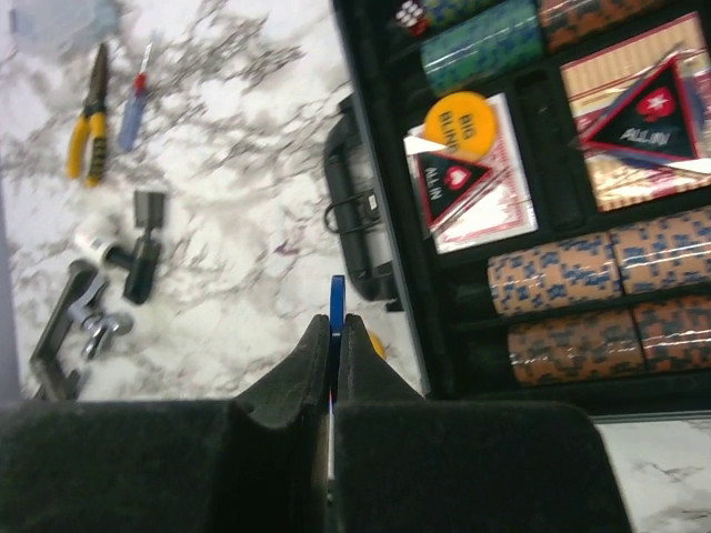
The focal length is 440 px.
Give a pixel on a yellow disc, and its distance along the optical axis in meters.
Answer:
[458, 122], 0.284 meters

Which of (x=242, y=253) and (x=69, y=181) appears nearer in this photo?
(x=242, y=253)

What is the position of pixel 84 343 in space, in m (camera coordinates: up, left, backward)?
(-0.096, 0.357, -0.562)

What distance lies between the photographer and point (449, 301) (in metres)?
0.31

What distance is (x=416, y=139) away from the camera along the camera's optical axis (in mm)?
295

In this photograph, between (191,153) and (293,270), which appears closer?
(293,270)

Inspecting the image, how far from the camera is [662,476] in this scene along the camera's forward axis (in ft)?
0.89

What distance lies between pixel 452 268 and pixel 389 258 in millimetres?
63

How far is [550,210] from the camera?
0.27 meters

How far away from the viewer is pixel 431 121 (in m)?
0.29

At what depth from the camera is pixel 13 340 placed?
2.234 feet

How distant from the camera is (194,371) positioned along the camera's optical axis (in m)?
0.47

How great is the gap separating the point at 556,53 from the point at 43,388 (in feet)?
2.26

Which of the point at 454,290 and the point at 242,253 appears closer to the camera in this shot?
the point at 454,290

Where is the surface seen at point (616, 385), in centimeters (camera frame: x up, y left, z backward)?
(-6.6, -14.7, -24.6)

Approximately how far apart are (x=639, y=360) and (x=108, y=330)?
0.54 metres

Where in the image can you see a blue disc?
(337,291)

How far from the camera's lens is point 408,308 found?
289mm

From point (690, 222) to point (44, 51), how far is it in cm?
64.7
